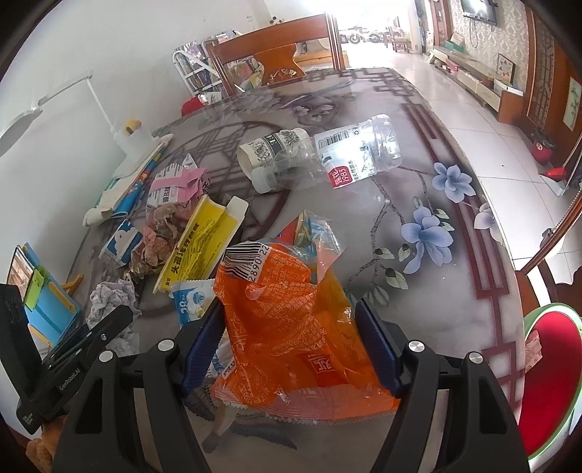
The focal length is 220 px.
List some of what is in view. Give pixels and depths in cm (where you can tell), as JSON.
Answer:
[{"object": "clear bottle", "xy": [349, 153]}, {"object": "orange plastic snack wrapper", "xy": [287, 328], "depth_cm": 9.1}, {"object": "floral cloth", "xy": [429, 226], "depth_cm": 18.5}, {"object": "paper cup", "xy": [269, 149], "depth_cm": 25.3}, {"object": "red-and-green bin", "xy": [553, 382]}]

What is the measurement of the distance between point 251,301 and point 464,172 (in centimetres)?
27.5

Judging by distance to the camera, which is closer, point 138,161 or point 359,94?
point 359,94

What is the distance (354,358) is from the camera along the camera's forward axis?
9.0 cm

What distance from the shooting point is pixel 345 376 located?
0.089 meters

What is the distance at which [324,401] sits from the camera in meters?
0.094

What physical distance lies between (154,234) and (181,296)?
0.257ft

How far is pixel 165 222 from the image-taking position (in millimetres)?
221

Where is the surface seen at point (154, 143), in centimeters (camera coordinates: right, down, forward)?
(-36.2, -27.1, 46.8)

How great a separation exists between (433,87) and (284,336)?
2945 mm

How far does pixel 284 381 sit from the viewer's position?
3.77 inches

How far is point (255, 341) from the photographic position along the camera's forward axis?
0.094m

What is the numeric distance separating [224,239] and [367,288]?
0.151 meters

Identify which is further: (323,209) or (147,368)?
(323,209)

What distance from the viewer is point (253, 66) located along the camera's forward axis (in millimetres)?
1136

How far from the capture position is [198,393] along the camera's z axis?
164mm

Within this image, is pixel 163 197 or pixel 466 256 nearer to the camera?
pixel 466 256

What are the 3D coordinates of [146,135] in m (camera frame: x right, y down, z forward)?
(-0.384, -0.293, 0.451)
